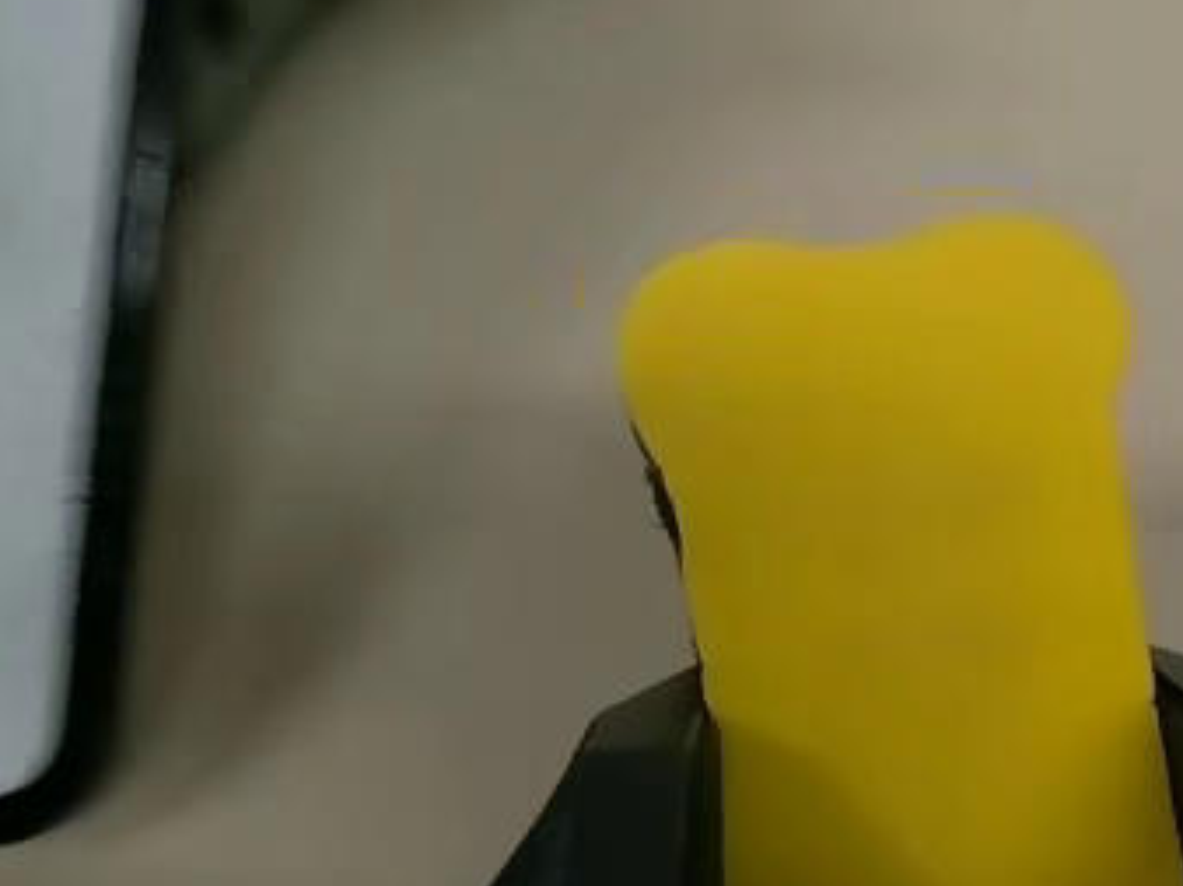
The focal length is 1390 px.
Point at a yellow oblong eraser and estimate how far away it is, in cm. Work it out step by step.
Pixel: (883, 428)
Edges: (722, 732), (1150, 685)
Apparent span = √((1150 − 722)² + (732 − 685)²) = 431 px
Actual span ≈ 2.7 cm
Depth = focal length × actual span ÷ apparent span = 1390 × 2.7 ÷ 431 = 8.7 cm
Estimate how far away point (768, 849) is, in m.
0.084
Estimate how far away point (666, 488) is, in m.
0.093
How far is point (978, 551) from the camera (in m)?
0.090
